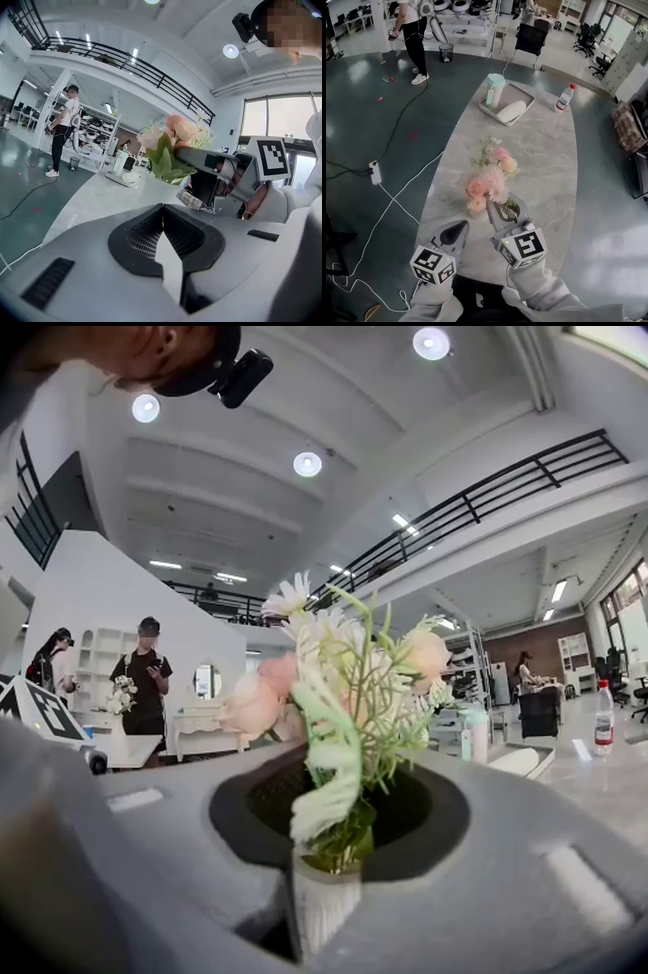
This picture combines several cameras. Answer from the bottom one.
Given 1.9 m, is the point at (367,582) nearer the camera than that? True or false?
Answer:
False
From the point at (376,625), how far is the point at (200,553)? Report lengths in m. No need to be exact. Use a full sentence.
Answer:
A string stretched from the point at (376,625) to the point at (200,553) would measure 6.9 m.
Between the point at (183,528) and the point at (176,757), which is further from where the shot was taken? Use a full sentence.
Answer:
Of the point at (176,757) and the point at (183,528), the one with the larger depth is the point at (183,528).
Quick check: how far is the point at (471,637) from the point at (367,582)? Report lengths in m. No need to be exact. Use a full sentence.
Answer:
As the crow flies, the point at (471,637) to the point at (367,582) is 2.6 m.
